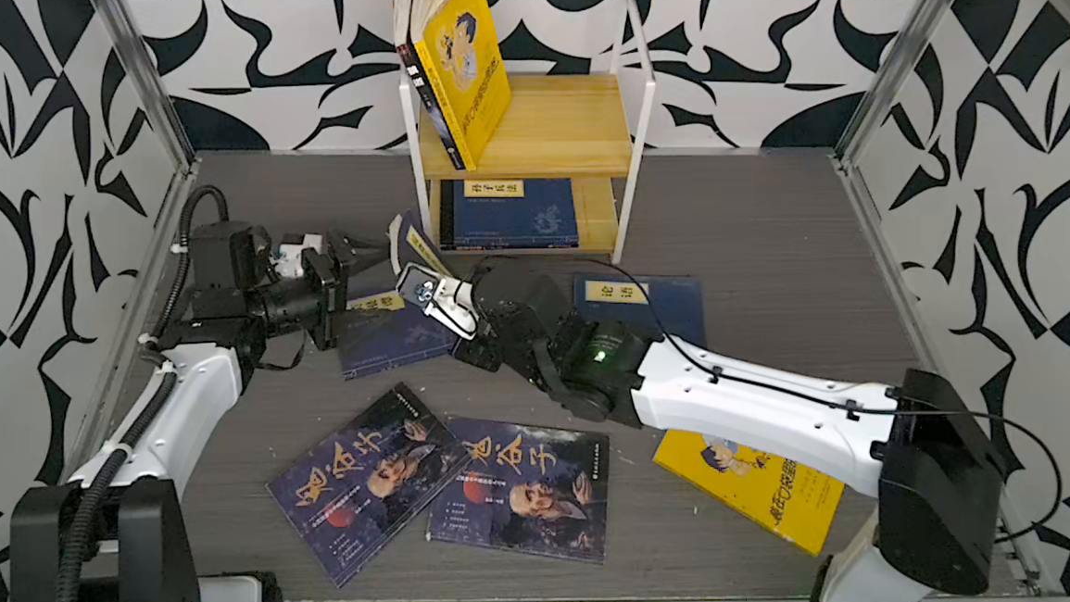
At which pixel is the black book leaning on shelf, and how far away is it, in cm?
(409, 52), 78.4 cm
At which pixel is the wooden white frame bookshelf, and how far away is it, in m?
(559, 169), 0.942 m
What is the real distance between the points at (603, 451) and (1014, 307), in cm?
55.9
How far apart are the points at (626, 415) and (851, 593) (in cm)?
25.0
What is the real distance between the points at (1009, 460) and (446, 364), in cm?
74.0
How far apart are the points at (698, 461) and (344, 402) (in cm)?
46.9
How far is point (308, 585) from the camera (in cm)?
80.3
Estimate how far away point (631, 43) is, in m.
1.127
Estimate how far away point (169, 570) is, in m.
0.436
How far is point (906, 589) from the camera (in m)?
0.540
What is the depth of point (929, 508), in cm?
42.7
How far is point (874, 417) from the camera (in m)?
0.469
